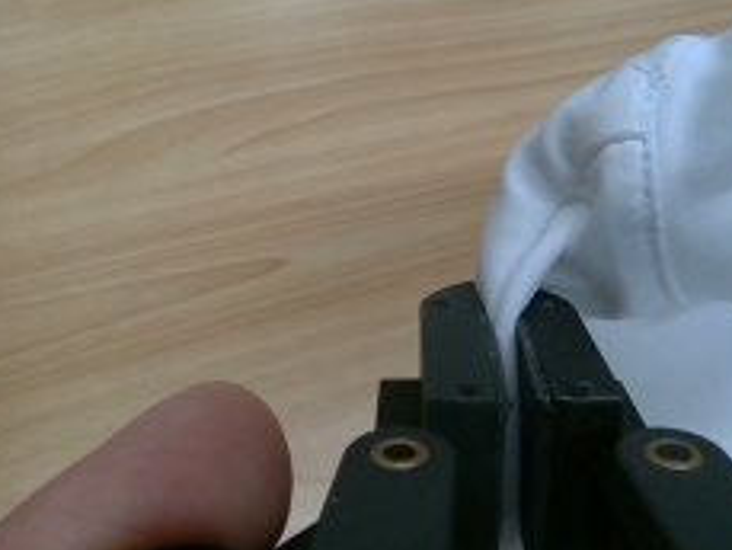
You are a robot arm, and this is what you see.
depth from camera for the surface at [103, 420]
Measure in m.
0.176 m

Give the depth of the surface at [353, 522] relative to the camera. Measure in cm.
6.1 cm

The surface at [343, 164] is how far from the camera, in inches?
8.8 in

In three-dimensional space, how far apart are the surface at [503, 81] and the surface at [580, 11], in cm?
5.4 cm

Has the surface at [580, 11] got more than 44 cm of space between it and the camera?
no

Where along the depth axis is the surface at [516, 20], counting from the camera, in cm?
26.3 cm

